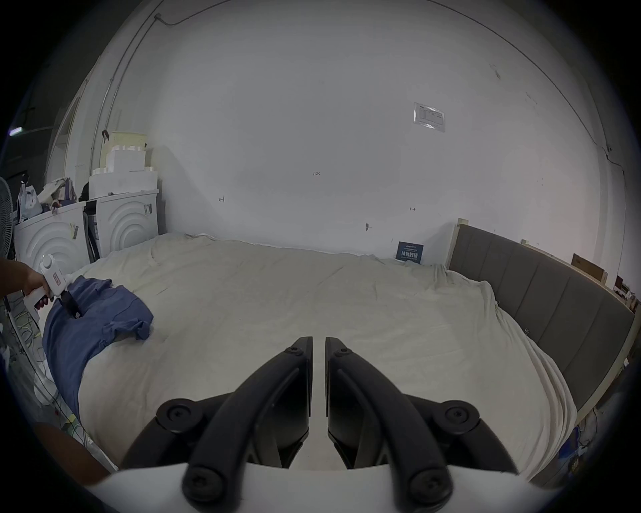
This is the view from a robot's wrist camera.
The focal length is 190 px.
Operator: I'm checking: pixel [156, 225] further than 78 inches from the camera?
Robot: No
Operator: I'm checking: pixel [275, 127] further than 20 inches from the camera?
Robot: Yes
Operator: I'm checking: pixel [450, 393] further than 5 inches from the camera?
Robot: Yes
Operator: I'm checking: pixel [436, 189] further than 65 inches from the camera?
Robot: No
Operator: I'm checking: pixel [262, 116] further than 70 inches from the camera?
Robot: No
Operator: I'm checking: pixel [450, 185] further than 70 inches from the camera?
Robot: No
Operator: Find the depth of pixel [248, 278]. Report lengths in inches.
Robot: 26.7
